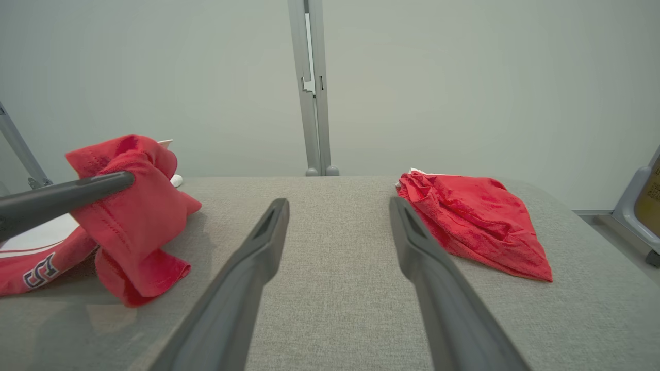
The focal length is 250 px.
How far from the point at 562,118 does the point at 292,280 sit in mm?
757

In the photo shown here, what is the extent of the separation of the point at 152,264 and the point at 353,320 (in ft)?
0.661

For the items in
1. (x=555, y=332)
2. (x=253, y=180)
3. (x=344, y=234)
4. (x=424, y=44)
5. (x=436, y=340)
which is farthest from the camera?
(x=424, y=44)

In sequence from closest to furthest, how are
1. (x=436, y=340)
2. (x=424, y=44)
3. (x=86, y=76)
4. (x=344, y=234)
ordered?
1. (x=436, y=340)
2. (x=344, y=234)
3. (x=424, y=44)
4. (x=86, y=76)

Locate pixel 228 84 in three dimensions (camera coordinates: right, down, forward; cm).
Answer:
(-25.4, -24.8, 63.1)

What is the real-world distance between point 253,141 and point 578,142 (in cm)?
86.3

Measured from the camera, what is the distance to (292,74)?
61.4 cm

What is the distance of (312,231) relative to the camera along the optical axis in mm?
317

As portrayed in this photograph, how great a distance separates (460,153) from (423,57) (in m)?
0.267

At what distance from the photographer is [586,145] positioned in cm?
63.7

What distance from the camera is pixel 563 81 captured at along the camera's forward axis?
0.563m

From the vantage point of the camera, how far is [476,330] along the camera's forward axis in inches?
2.27

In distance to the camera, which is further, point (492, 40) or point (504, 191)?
point (492, 40)

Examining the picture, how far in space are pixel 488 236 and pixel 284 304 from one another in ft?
0.697

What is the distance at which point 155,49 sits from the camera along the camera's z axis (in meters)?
0.592

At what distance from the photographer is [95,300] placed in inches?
9.59

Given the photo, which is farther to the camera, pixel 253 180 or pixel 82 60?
pixel 82 60

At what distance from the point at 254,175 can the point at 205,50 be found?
0.342 meters

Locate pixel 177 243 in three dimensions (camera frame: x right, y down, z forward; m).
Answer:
(-0.186, 0.074, 0.306)

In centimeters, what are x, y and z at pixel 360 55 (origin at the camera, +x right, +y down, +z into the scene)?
(6.7, -28.6, 56.5)

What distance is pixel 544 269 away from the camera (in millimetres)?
244

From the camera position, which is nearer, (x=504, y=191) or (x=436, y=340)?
(x=436, y=340)

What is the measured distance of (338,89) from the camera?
60.8 cm
